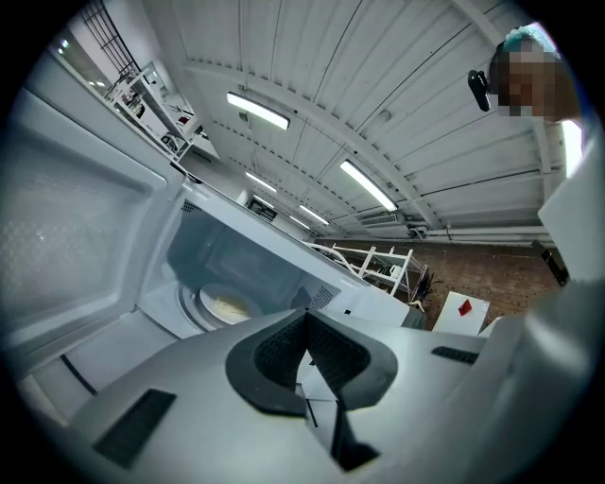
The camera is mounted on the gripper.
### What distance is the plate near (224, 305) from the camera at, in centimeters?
~23.7 cm

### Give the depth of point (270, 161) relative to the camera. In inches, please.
~124.9 in

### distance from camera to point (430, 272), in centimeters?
~188.6 cm

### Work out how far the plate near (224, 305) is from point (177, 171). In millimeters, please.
~234 mm

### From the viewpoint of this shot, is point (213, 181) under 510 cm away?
yes

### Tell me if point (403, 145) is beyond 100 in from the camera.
no

